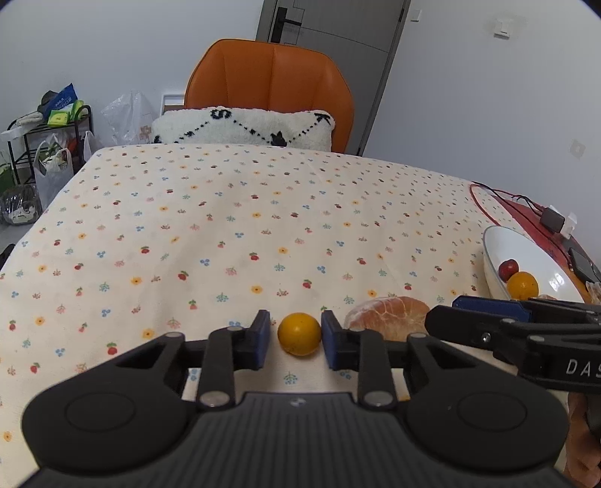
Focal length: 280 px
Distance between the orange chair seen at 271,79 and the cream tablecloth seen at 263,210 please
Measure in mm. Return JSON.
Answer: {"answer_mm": 629}
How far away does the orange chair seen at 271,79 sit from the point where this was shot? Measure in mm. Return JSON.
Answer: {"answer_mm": 693}
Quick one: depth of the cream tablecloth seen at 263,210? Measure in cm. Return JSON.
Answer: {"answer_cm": 26.0}
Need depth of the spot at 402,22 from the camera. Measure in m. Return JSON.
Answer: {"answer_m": 1.250}
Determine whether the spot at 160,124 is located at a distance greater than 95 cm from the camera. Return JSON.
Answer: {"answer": false}
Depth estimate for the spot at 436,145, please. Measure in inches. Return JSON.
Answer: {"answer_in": 47.9}
